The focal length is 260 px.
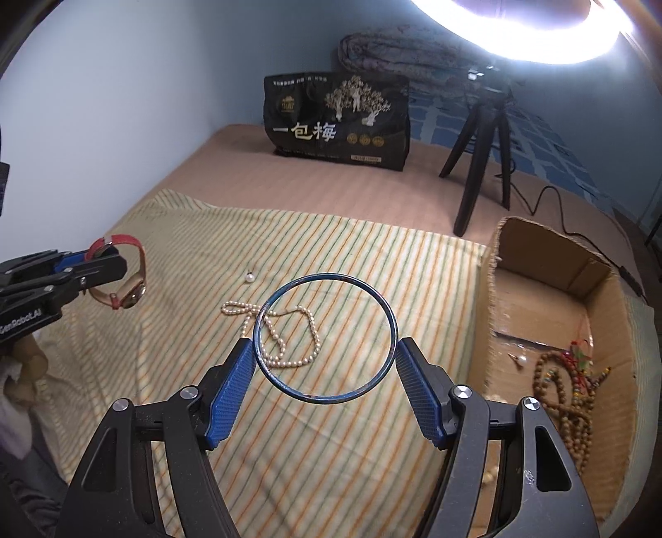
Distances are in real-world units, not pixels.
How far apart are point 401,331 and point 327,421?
0.300 ft

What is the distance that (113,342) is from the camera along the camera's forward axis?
20.9 centimetres

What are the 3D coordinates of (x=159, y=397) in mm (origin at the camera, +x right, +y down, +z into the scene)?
(-151, 110, 176)

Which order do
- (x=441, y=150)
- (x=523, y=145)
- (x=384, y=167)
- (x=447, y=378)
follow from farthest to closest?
(x=523, y=145), (x=441, y=150), (x=384, y=167), (x=447, y=378)

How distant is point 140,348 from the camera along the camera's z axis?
8.03 inches

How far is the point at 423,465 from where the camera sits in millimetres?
130

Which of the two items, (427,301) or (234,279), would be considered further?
(234,279)

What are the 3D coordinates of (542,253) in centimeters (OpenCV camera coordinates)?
(21.1, -2.1, 18.1)

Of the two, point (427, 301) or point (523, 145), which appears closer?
point (427, 301)

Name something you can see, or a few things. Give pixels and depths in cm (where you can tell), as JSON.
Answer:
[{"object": "blue metal bangle", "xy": [327, 399]}, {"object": "pearl necklace", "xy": [313, 344]}, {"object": "cardboard box", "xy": [550, 298]}, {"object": "loose pearl earring", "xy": [249, 278], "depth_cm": 24.6}]

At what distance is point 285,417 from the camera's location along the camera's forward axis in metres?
0.16

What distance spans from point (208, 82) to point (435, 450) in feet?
2.38

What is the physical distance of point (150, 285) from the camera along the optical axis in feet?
0.83

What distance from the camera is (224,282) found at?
247 mm

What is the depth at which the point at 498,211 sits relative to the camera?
289mm

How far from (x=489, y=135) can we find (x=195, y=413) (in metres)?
0.32

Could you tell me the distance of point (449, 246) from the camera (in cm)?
24.7

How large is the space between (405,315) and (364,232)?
104mm
